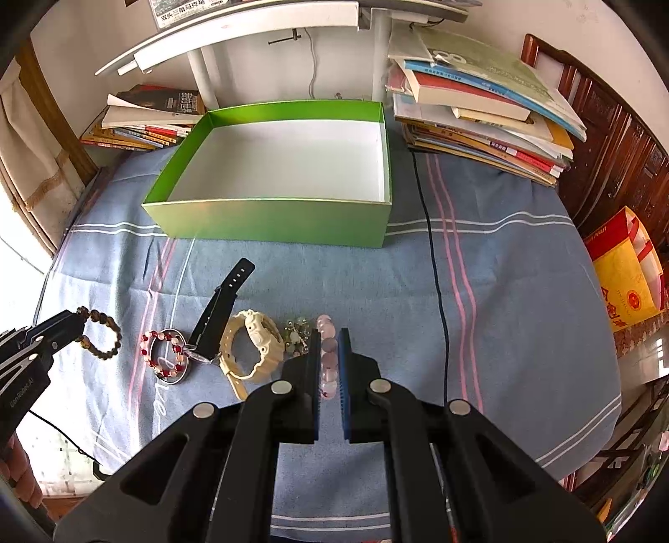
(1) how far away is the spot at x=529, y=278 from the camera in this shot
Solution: 9.8 inches
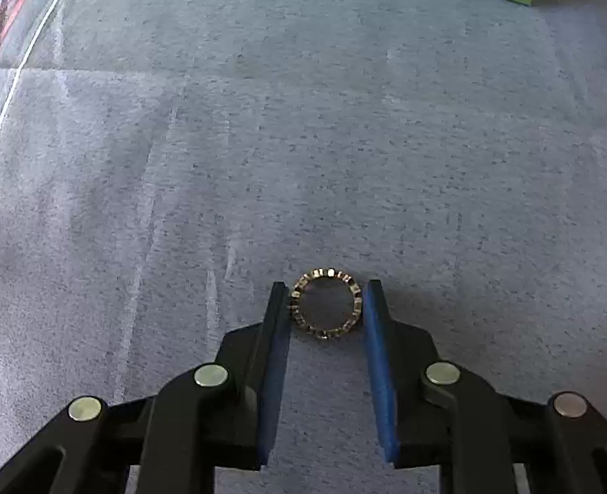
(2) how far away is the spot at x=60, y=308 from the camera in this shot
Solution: 5.5 inches
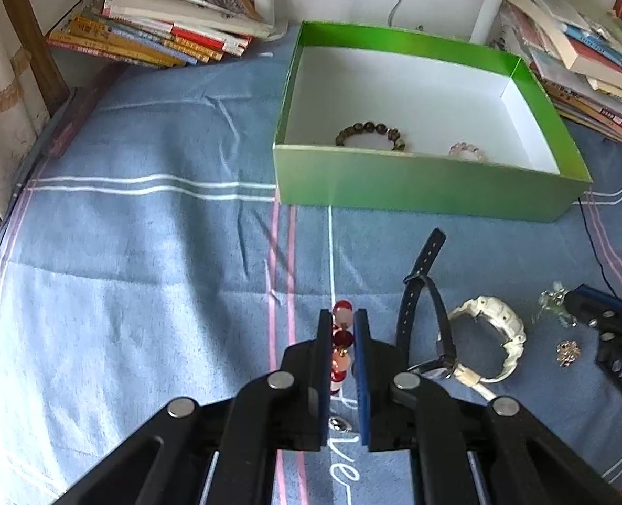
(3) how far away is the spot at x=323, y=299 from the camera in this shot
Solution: 9.4 inches
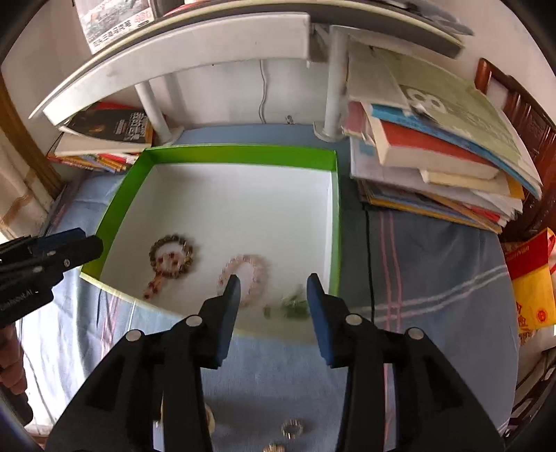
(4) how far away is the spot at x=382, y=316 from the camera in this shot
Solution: 7.9 inches
